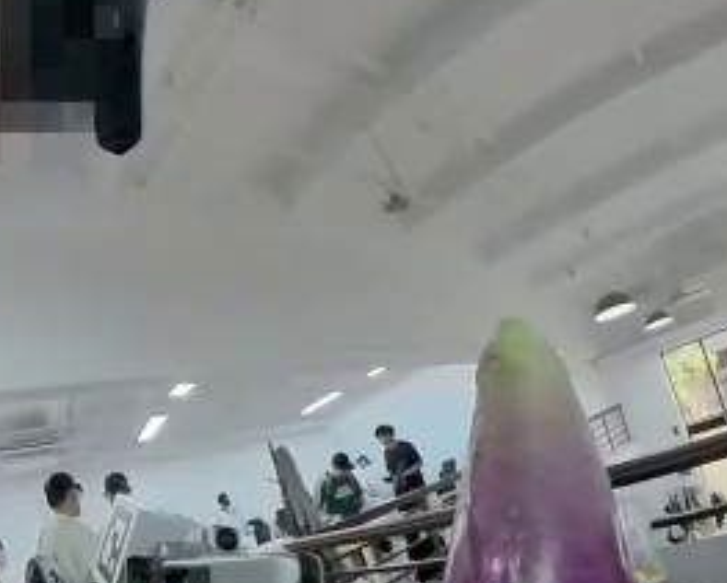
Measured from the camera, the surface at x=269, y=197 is 3841 mm away.
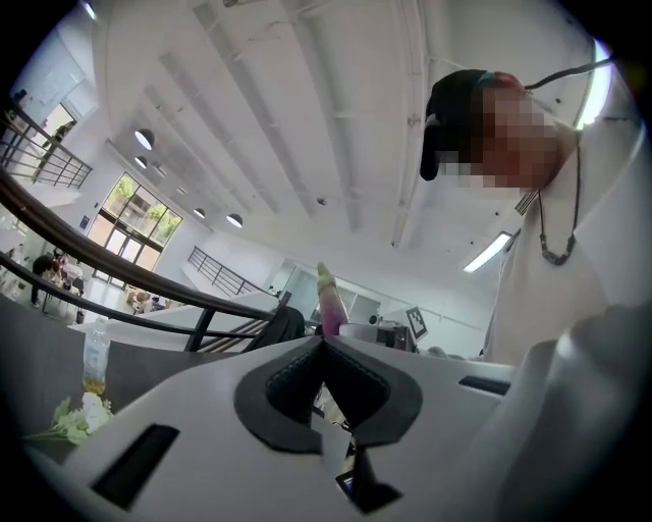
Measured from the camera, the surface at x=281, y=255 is 5003 mm away.
